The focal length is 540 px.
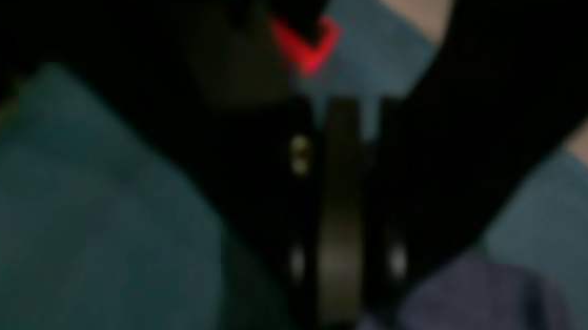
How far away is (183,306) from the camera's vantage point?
5.12 inches

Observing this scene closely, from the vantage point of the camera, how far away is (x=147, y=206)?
141 mm

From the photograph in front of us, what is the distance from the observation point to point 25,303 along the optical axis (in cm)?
11.5

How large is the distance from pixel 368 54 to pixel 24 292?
167 millimetres

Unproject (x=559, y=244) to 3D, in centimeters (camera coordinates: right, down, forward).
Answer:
(12.7, 3.8, 24.8)

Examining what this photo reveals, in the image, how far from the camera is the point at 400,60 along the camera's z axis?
252mm

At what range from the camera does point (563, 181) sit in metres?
0.282

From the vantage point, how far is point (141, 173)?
14.6 cm

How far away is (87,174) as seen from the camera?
0.139m

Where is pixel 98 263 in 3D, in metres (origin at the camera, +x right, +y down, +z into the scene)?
(-0.045, 0.023, 0.127)

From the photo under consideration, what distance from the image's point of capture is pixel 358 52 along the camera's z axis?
0.235m

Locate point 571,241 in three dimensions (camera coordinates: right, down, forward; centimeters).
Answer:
(13.7, 3.8, 25.5)

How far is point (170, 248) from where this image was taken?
0.137m
